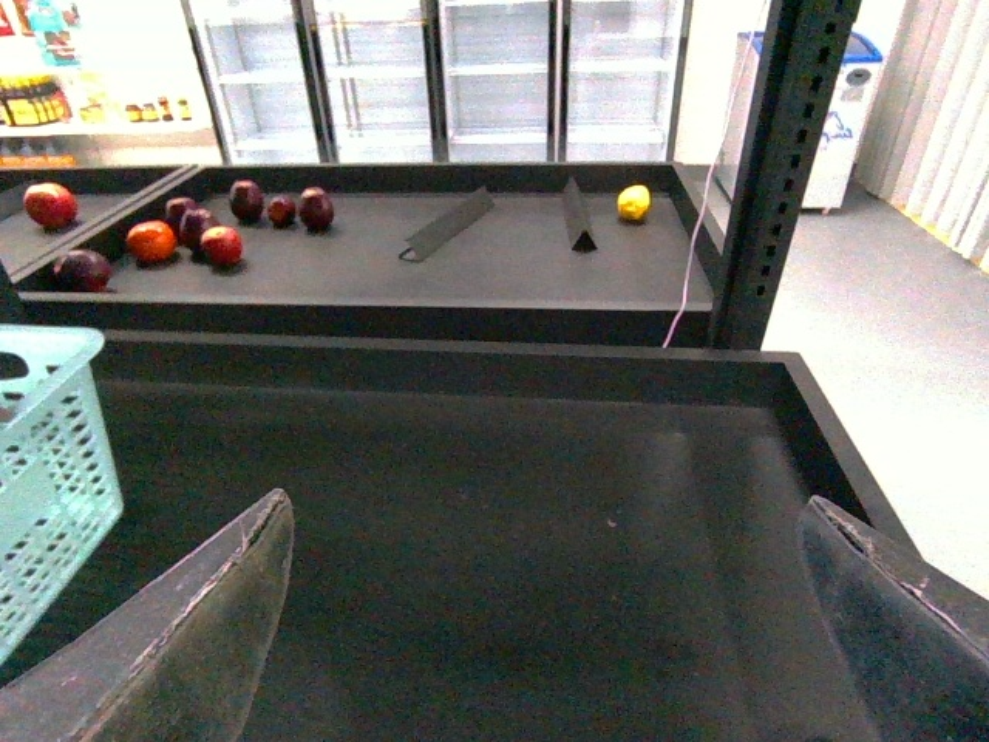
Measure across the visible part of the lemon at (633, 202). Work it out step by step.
Physical size: about 8.7 cm
Opposite edges: (633, 184), (633, 223)
Apparent size = 223 - 184 = 39 px
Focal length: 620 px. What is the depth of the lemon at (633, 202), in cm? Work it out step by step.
Depth = focal length * physical size / apparent size = 620 * 8.7 / 39 = 138.3 cm
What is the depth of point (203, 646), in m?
0.07
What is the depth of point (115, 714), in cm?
6.0
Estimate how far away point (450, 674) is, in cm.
50.2
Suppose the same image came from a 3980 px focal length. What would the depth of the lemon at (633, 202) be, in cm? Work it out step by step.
Depth = focal length * physical size / apparent size = 3980 * 8.7 / 39 = 887.8 cm
